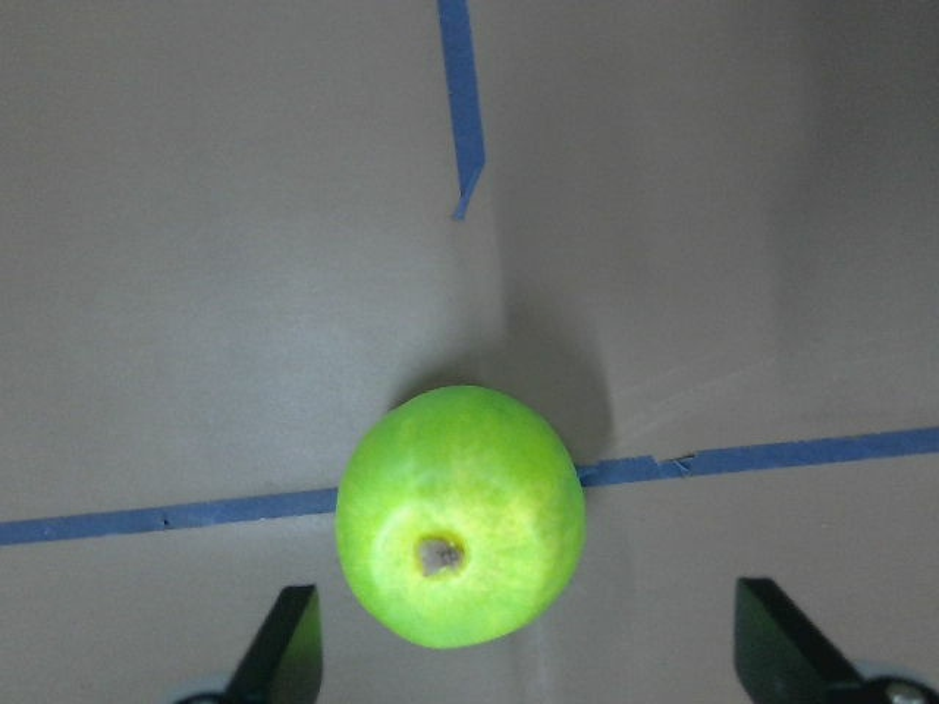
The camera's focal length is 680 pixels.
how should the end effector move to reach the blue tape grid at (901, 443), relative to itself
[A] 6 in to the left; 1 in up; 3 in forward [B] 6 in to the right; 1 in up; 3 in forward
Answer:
[B]
